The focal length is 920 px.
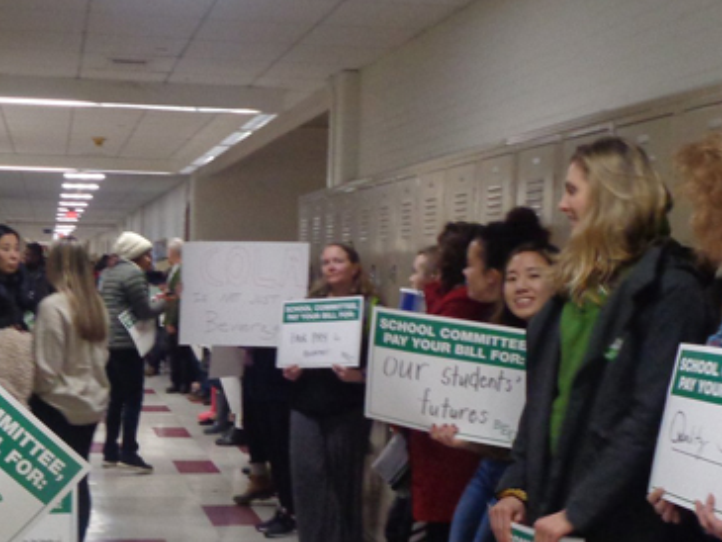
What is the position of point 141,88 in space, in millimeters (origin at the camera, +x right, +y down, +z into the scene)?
(-2097, -1746, 8656)

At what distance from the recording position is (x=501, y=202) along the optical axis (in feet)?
12.7

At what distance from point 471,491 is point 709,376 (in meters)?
1.00

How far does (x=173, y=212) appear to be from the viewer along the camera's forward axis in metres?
18.8

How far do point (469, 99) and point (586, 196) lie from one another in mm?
3623

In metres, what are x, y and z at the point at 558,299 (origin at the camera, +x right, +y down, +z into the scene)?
(0.47, 0.07, 2.35)

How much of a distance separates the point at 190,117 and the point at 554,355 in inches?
340

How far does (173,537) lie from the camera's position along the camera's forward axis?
4624 mm

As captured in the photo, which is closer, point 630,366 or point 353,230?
point 630,366

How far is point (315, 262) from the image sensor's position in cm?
680

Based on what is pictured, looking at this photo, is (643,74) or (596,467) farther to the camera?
(643,74)

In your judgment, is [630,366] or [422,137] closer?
[630,366]

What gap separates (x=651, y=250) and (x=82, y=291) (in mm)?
2347

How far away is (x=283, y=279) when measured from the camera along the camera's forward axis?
4680mm

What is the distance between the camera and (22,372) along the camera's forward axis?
3557mm

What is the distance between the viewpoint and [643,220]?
2.29 m

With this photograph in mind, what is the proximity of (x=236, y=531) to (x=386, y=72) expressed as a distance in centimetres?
393

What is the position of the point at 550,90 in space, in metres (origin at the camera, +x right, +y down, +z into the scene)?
(0.96, -0.93, 4.98)

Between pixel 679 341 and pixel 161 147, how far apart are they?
11521 mm

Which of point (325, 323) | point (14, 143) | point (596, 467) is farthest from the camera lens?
point (14, 143)

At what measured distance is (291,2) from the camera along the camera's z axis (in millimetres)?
5860

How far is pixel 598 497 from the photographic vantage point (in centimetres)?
207

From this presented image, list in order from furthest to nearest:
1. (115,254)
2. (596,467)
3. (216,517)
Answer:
(115,254), (216,517), (596,467)
